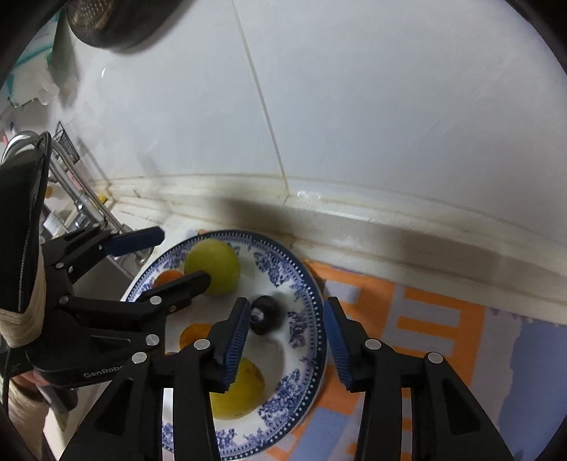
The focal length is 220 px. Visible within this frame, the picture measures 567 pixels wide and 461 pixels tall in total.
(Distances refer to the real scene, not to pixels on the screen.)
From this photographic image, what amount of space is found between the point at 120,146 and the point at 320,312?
1.219ft

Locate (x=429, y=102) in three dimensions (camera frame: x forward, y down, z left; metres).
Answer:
(0.081, -0.078, -0.078)

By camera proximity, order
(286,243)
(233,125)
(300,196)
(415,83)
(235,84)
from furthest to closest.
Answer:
(286,243), (300,196), (233,125), (235,84), (415,83)

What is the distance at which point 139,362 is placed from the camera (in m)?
0.060

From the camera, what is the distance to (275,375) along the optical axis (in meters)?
0.132

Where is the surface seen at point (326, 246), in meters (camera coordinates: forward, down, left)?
(0.199, 0.002, -0.036)

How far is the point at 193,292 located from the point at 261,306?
5.1 centimetres

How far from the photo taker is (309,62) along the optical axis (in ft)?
0.306

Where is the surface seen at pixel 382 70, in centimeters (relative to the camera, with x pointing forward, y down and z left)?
(8.0, -9.3, -5.1)

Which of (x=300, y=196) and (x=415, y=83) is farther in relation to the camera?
(x=300, y=196)

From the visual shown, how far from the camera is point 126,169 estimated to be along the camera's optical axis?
30.2 centimetres

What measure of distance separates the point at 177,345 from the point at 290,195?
17.1cm

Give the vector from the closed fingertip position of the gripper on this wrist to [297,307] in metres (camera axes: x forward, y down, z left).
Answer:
(0.029, 0.011, -0.006)

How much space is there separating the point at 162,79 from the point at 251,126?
104mm

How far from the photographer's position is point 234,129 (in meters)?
0.158

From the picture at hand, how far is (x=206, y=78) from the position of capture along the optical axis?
0.123 m

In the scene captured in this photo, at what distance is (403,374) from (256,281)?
0.468 ft

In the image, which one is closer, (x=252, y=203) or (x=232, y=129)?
(x=232, y=129)

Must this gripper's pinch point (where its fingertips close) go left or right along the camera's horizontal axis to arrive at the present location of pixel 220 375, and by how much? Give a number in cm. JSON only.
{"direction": "left", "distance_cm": 2.6}

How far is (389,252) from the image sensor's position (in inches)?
6.63

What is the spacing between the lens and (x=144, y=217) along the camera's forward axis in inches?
12.91

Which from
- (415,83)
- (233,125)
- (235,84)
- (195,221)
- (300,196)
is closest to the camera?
(415,83)

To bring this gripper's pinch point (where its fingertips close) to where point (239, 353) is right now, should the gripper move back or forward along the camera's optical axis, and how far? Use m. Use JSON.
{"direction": "back", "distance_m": 0.044}

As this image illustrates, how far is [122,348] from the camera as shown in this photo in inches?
2.87

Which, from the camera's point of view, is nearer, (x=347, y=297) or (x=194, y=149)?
(x=347, y=297)

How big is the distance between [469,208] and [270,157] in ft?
0.529

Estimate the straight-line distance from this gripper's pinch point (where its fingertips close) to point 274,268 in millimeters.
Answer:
59
